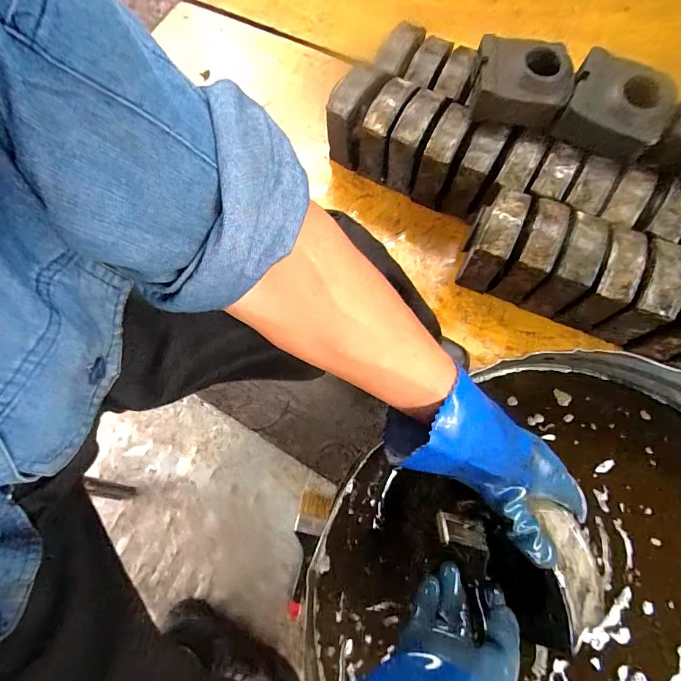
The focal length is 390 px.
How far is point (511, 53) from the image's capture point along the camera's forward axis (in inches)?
30.33

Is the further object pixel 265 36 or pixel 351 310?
pixel 265 36

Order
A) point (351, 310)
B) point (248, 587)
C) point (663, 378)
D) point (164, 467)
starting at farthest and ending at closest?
1. point (164, 467)
2. point (248, 587)
3. point (663, 378)
4. point (351, 310)

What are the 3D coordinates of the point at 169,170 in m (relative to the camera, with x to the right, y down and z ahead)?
(-0.077, -0.077, 0.176)

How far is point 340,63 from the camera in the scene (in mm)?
1129

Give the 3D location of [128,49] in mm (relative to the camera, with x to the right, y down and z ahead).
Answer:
(-83, -113, 152)

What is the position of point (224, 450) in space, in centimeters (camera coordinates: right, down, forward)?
(-23.5, 22.1, 78.6)

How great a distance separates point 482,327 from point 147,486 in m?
0.79

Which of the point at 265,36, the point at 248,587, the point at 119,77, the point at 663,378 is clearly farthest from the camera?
the point at 265,36

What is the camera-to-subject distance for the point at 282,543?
72.5cm

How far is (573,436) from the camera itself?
491 millimetres

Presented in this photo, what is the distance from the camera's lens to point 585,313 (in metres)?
0.82

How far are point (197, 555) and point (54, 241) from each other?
2.389 feet

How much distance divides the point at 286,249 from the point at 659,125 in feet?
2.97

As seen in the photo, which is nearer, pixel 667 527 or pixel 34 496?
pixel 34 496

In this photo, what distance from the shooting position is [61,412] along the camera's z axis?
0.718ft

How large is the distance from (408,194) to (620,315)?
0.55 m

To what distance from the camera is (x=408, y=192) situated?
99.3 centimetres

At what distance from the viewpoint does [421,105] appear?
0.86 metres

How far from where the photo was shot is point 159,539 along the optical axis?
2.468 feet

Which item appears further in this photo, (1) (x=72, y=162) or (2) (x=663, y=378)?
(2) (x=663, y=378)

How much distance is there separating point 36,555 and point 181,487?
0.47 metres

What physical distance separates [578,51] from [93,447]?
1841 mm
